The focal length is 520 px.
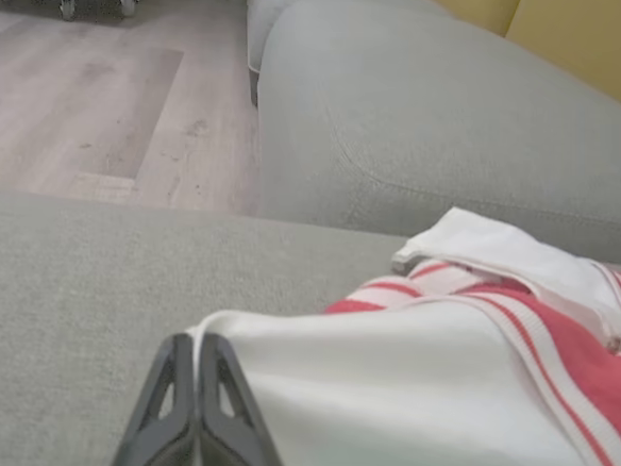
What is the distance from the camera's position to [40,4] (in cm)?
236.4

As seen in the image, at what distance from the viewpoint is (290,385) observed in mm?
114

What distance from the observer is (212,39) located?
2340mm

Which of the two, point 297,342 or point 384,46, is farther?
point 384,46

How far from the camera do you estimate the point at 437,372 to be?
139 mm

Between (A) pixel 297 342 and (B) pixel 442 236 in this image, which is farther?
(B) pixel 442 236

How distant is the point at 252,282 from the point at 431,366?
138mm

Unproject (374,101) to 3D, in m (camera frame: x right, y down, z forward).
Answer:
(0.074, -0.157, 0.696)

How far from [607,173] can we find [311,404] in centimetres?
60.1

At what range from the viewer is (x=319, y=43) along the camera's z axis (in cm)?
100.0

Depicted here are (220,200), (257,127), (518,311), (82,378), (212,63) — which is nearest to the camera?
(518,311)

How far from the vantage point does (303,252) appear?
1.017 feet

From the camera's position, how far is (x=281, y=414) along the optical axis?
0.358ft

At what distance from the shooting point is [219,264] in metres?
0.276

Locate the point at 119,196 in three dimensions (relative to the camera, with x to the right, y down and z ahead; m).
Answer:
(-0.390, -0.080, 1.045)

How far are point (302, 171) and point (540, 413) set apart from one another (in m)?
0.522

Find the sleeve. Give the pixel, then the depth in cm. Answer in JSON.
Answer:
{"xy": [405, 435], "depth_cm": 12.3}

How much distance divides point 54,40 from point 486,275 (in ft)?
6.818
